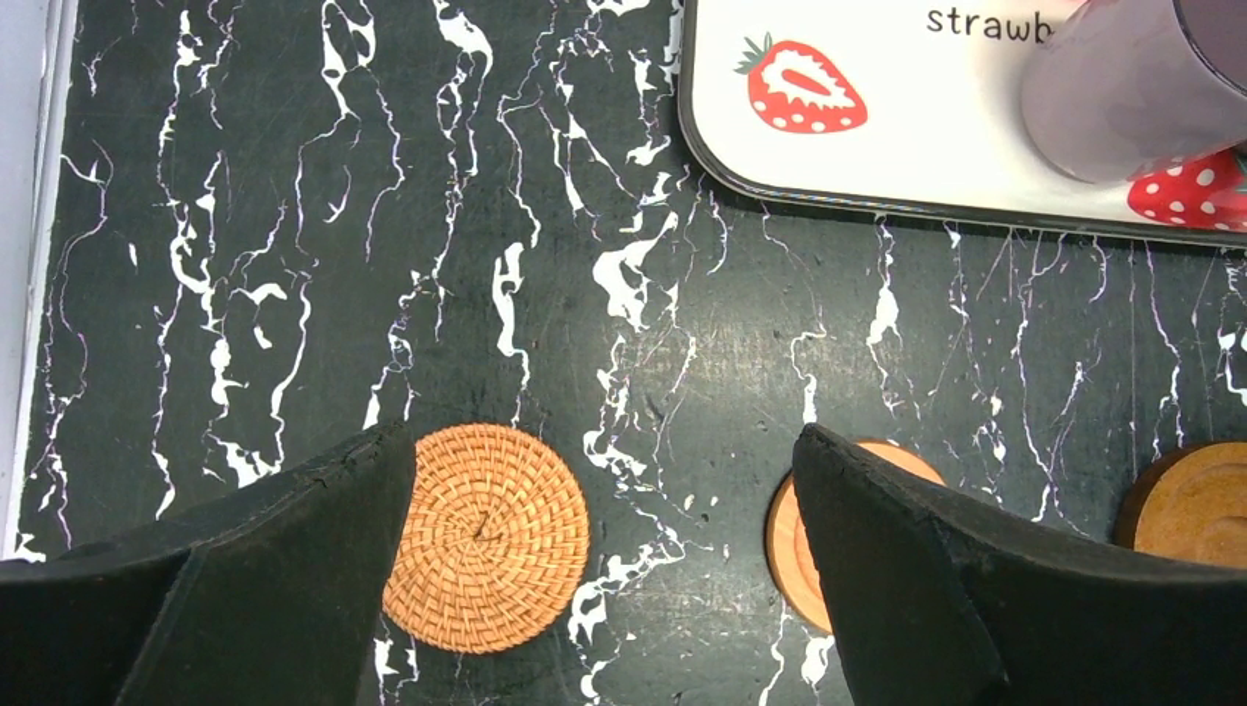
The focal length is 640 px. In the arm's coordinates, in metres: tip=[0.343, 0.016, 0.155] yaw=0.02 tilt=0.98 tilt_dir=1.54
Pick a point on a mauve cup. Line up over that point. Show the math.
Mauve cup: pixel (1135, 74)
Going straight down, the gripper lands at: (584, 429)
Gap right in the picture ≈ 0.211 m
Gap up in the picture ≈ 0.137 m
Picture right, in the arm's axes = (cos(yaw), sin(yaw)) = (cos(0.02), sin(0.02)) = (1.000, 0.020)
Picture up, in the arm's axes = (-sin(yaw), cos(yaw)) = (-0.020, 1.000)
Move = gap right × picture right + gap up × picture up = 0.211 × (1.000, 0.020) + 0.137 × (-0.020, 1.000) = (0.208, 0.141) m
New position = tip + move = (0.343, 0.016) + (0.208, 0.141) = (0.551, 0.157) m
Length of the move = √(0.208² + 0.141²) = 0.251 m
Already lined up (within 0.02 m)? 0.251 ≥ 0.02, so no
